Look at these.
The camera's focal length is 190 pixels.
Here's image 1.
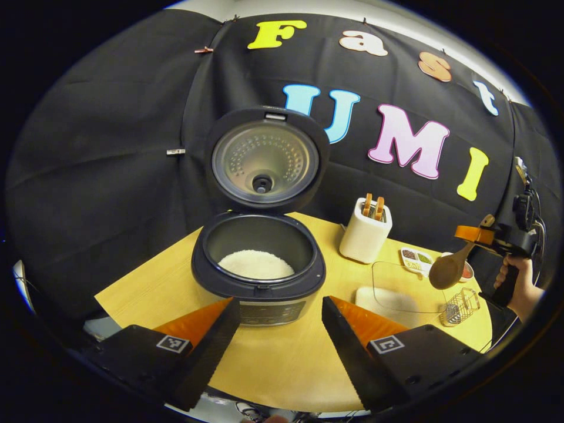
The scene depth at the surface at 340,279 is 456 millimetres.
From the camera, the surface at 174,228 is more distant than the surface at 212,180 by 581 millimetres.
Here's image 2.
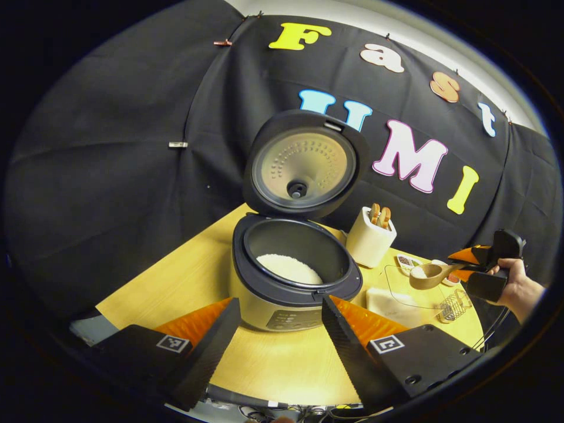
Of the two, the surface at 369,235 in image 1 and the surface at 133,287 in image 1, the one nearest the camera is the surface at 133,287 in image 1.
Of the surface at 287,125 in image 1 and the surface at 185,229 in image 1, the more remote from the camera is the surface at 185,229 in image 1.
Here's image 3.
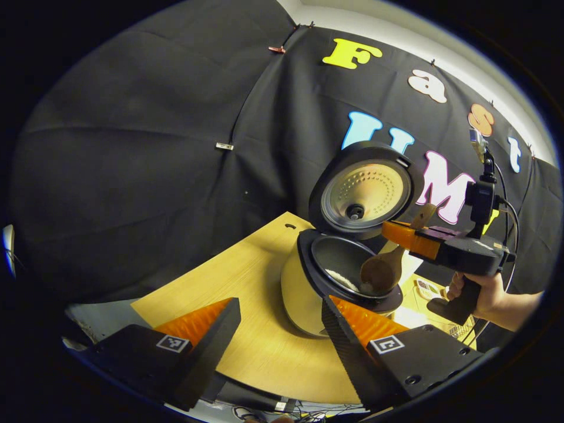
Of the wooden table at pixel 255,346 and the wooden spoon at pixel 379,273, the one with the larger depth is the wooden spoon.
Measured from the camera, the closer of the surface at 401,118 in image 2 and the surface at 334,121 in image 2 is the surface at 334,121 in image 2.
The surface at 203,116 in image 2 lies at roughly 756 millimetres from the camera.
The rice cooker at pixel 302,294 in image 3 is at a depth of 277 millimetres.
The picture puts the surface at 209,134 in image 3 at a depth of 722 millimetres.
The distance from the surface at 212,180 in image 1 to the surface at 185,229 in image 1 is 796 millimetres.
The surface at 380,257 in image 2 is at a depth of 545 millimetres.
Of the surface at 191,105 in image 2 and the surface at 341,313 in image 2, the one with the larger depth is the surface at 191,105 in image 2.
